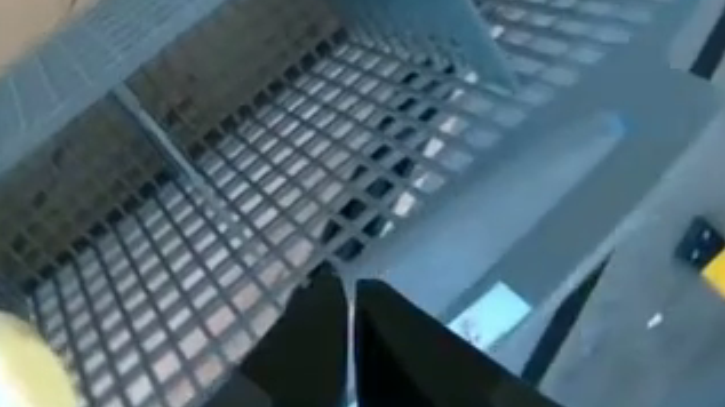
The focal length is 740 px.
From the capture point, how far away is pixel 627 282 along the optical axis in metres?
1.695

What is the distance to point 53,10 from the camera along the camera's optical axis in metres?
0.300

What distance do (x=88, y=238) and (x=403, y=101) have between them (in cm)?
15.8

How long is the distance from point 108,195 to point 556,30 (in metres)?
0.203

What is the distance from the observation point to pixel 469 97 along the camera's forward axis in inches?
10.54

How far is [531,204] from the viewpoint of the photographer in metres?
0.213

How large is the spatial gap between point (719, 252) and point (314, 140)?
1.585 m

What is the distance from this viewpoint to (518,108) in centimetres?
24.8

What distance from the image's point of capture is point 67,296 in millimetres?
307

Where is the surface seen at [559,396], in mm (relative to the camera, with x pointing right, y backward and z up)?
(428, -1721, -427)

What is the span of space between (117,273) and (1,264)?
0.061 metres

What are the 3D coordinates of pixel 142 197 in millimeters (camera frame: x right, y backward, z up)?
(-102, -336, 3)

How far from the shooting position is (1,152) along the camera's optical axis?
18.1 cm

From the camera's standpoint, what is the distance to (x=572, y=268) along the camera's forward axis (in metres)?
0.191

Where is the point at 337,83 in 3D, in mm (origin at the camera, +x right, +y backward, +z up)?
(-12, -329, 53)

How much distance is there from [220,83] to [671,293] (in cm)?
165.0

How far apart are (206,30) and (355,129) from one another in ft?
0.297

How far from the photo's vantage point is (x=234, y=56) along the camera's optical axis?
338 mm
